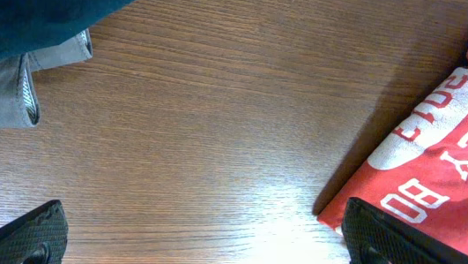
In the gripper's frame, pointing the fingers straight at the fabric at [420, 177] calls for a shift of 202 mm to the right and 100 mm down.
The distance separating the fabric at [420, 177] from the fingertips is 267 mm.
